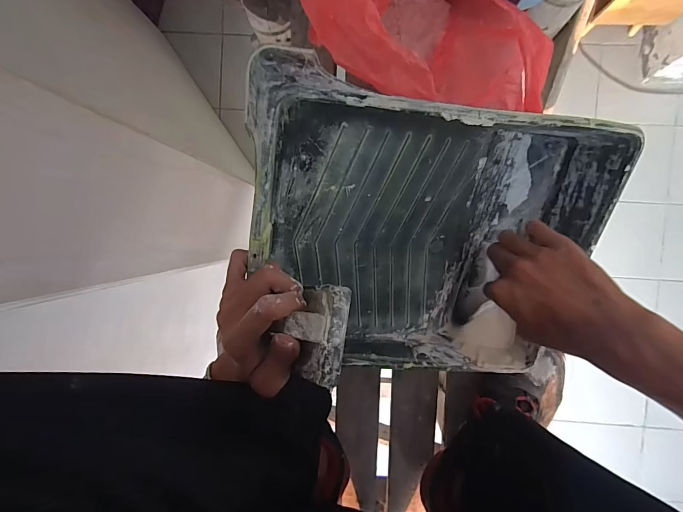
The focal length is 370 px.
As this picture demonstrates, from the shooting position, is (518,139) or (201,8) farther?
(201,8)

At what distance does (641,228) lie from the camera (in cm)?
151.7

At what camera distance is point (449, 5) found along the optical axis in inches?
17.66

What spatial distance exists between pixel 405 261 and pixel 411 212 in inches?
2.24

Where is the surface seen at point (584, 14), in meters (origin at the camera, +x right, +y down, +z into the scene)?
(0.343, -0.341, 0.517)

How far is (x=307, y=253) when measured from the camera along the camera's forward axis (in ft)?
1.16

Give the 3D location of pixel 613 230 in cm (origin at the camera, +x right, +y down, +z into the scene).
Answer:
(119.1, -11.0, 160.5)

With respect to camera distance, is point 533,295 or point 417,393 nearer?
point 533,295

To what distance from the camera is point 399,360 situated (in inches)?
16.36

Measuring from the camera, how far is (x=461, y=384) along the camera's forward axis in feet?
1.63

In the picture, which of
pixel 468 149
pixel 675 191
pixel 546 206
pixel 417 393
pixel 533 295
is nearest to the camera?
pixel 533 295

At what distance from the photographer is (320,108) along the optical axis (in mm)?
284

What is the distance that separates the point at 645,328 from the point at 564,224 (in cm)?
16.1

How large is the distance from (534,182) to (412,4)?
262mm

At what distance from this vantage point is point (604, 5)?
1.21m

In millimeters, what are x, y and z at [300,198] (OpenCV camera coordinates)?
(-36, -50, 322)

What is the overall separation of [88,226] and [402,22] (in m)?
0.46

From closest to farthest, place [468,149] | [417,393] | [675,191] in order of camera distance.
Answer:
1. [468,149]
2. [417,393]
3. [675,191]

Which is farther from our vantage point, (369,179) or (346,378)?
(346,378)

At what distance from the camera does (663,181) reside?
1.46 m

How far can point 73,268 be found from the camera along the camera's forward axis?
438 millimetres

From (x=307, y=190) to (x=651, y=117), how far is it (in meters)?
1.69

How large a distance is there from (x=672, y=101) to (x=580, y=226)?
1458 millimetres
